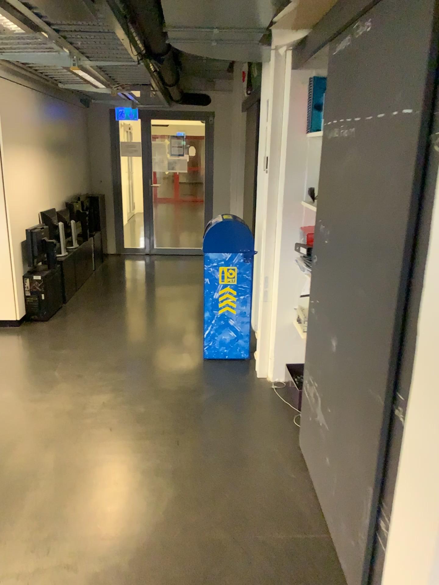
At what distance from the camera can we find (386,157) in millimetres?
1445

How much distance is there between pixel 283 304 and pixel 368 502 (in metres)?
1.78

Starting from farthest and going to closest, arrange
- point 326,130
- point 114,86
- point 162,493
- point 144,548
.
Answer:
point 114,86
point 162,493
point 326,130
point 144,548

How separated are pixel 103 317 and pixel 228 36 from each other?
2729 mm

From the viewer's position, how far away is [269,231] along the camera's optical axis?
10.7ft

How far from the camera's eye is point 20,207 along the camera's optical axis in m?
4.30

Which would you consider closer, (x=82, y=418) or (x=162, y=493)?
(x=162, y=493)

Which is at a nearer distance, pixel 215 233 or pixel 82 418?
pixel 82 418

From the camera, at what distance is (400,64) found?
135 centimetres

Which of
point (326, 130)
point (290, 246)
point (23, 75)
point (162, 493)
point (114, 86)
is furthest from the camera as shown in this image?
point (114, 86)

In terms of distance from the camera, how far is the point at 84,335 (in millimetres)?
4109

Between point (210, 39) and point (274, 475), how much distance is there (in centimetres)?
240

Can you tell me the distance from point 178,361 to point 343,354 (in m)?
2.02

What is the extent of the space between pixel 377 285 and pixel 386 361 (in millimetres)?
235

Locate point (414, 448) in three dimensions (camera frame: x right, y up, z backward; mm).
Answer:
(449, -372, -1117)

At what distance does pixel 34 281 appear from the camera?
4324mm

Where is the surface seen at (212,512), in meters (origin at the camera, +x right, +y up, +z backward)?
(-0.03, -1.00, -2.15)

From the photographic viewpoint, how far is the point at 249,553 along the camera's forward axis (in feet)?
6.33

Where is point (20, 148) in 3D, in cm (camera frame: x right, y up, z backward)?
(-172, 119, -422)

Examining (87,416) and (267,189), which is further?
(267,189)

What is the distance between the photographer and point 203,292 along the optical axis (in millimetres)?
3701

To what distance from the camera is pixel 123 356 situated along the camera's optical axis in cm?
374

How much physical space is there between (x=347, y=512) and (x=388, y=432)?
512 mm
